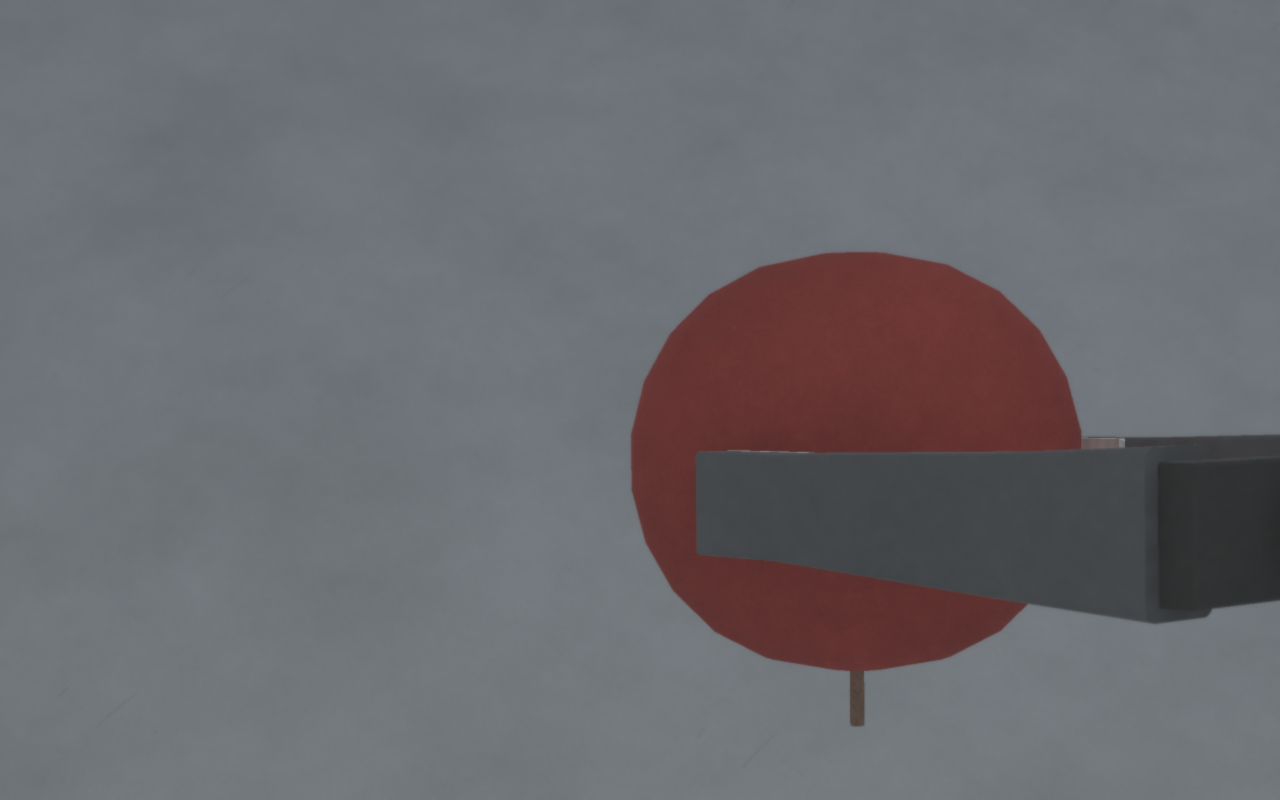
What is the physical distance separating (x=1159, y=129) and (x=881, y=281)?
1.724ft

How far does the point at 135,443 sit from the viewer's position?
81.1 cm

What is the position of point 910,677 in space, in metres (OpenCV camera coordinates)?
(0.077, 0.079, 0.745)

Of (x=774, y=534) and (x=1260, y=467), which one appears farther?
(x=774, y=534)

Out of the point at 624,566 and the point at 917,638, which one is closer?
the point at 917,638

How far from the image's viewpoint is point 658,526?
17.30 inches

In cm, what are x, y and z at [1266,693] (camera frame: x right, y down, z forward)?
(17.9, 8.4, 74.2)

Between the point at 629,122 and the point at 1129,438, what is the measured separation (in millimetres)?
489

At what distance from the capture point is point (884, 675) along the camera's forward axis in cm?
74.6

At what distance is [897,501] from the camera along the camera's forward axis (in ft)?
1.212

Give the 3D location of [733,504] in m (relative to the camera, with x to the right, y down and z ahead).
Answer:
(0.015, 0.016, 0.407)

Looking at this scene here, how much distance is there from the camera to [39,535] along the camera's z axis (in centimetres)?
78.2

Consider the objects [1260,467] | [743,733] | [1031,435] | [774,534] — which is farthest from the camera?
[743,733]

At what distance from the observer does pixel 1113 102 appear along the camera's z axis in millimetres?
941

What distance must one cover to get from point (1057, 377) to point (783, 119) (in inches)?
19.84

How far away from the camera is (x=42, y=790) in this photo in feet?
2.341

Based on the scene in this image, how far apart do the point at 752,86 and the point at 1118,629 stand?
0.278 metres

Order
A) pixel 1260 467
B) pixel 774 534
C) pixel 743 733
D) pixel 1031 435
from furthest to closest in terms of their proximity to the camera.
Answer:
pixel 743 733
pixel 1031 435
pixel 774 534
pixel 1260 467

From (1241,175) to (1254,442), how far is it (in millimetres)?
484

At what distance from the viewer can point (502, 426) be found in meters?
0.818

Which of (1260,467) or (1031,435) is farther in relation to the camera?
(1031,435)

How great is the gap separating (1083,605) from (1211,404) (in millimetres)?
506

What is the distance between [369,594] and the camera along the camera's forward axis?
766mm
